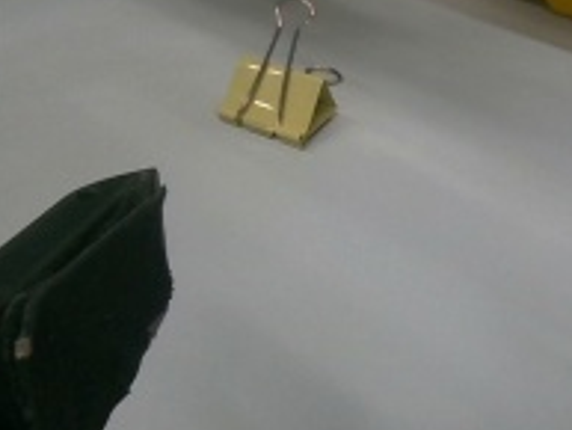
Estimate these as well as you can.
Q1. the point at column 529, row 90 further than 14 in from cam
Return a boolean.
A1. false

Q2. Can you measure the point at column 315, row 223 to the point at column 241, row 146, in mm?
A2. roughly 53 mm

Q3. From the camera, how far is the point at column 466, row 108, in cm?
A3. roughly 25.9 cm

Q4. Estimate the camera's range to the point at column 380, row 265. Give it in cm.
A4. roughly 20.7 cm

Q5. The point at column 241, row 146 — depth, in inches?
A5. roughly 10.2 in

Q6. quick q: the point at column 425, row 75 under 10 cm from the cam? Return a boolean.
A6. false

